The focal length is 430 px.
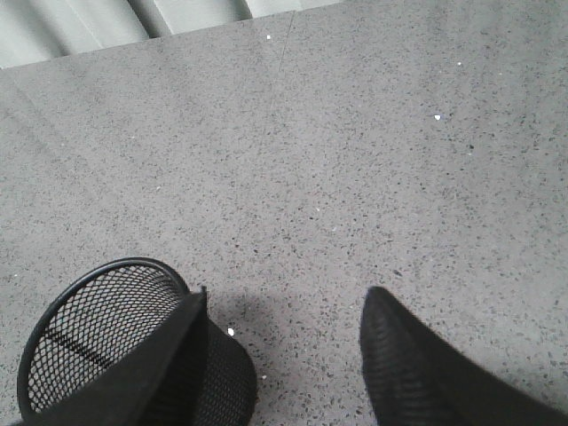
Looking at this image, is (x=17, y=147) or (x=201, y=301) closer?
(x=201, y=301)

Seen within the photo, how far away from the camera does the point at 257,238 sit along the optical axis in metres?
0.338

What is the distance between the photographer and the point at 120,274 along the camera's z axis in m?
0.237

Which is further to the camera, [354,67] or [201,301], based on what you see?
[354,67]

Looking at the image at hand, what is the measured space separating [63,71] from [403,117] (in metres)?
0.497

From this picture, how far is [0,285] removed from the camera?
0.388m

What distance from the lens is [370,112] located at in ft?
1.273

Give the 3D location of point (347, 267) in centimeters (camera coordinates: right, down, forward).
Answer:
(4.1, 4.4, 29.9)

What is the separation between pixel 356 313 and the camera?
277mm

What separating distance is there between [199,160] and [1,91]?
0.421m

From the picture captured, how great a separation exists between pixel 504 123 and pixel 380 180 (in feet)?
0.341

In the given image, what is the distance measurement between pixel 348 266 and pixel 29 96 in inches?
21.09

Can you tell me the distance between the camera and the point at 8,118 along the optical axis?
584 millimetres

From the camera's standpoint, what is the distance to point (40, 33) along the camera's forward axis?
0.650m

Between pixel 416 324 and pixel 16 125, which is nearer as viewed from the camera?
pixel 416 324

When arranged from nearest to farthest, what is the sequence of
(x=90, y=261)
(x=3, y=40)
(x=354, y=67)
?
(x=90, y=261)
(x=354, y=67)
(x=3, y=40)

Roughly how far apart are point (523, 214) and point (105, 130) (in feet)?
1.406

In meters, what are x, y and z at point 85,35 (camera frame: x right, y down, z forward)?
(-0.293, -0.245, 0.637)

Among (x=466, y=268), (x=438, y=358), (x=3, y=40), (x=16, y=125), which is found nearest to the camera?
(x=438, y=358)

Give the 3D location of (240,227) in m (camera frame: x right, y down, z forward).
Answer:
(-0.038, 0.019, 0.350)

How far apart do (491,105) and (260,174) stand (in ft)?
0.646

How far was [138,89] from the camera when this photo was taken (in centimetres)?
53.3

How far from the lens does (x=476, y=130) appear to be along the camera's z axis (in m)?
0.341
